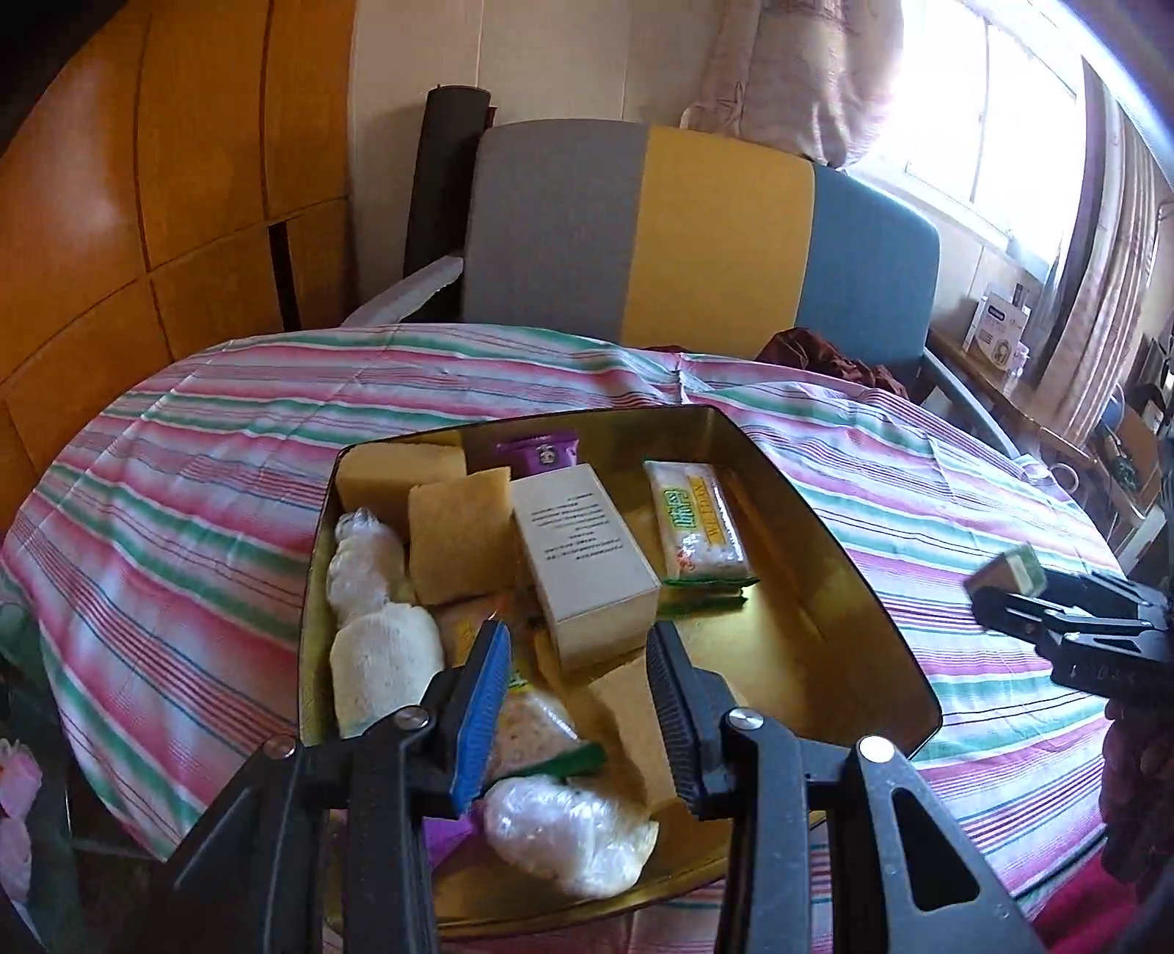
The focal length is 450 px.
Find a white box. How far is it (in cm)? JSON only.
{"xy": [588, 558], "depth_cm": 20.9}
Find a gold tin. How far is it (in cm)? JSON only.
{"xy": [801, 550], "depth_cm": 25.9}
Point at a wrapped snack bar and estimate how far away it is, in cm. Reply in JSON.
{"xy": [698, 525], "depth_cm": 26.4}
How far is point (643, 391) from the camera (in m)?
0.414
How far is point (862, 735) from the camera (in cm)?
19.2
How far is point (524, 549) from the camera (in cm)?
21.8
